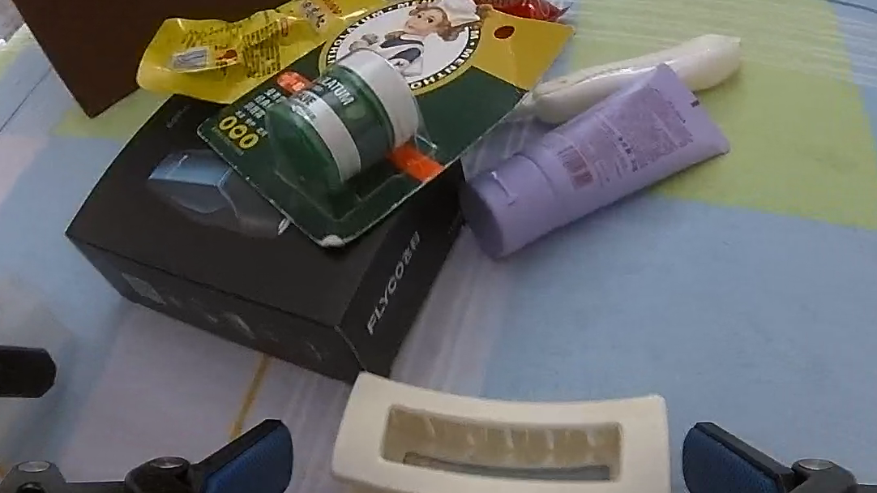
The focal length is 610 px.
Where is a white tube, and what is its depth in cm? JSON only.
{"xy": [702, 63], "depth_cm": 24.1}
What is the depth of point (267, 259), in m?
0.164
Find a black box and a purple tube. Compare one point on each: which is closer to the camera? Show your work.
Black box: pixel (171, 224), depth ≈ 17.6 cm
Purple tube: pixel (652, 129), depth ≈ 21.3 cm
Comparison: 17.6 < 21.3
Closer: black box
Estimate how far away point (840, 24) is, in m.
0.271
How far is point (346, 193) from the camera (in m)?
0.170
